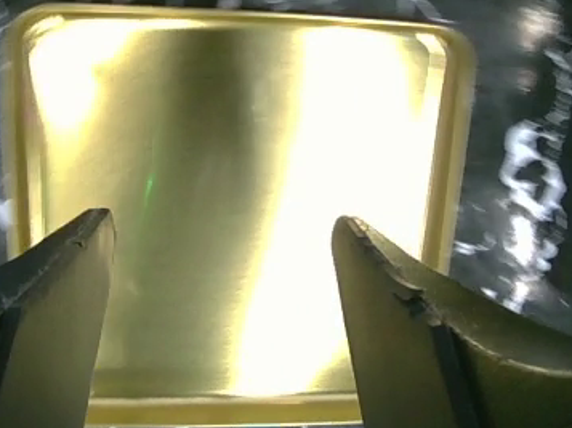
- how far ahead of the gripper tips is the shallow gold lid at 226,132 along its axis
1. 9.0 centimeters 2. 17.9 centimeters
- 1. 9.0 centimeters
